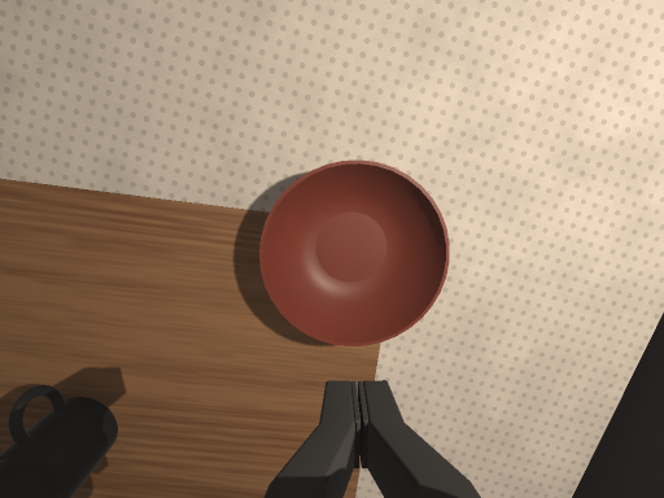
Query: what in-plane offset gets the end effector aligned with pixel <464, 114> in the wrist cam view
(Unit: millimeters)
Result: right by 120mm, up by 98mm
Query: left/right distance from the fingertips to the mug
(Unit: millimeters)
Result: left by 249mm
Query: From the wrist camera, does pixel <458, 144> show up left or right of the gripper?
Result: right
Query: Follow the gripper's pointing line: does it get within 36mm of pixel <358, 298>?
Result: no
